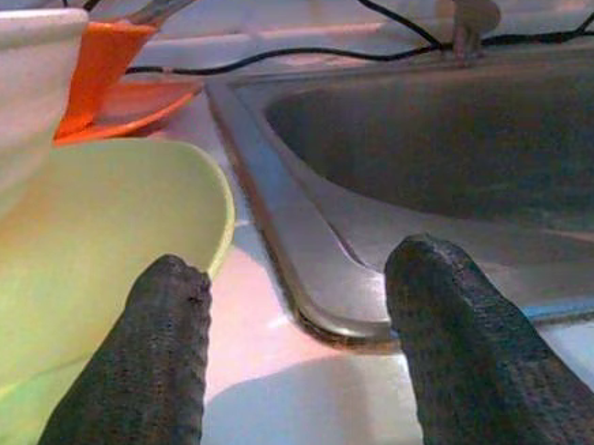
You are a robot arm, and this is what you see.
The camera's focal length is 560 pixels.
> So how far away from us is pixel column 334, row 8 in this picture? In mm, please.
About 562 millimeters
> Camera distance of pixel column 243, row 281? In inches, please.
About 6.5 inches
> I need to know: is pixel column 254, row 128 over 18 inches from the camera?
No
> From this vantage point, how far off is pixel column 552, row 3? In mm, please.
About 623 millimeters
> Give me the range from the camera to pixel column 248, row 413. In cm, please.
About 11.7 centimeters
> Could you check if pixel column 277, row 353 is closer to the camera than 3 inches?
No
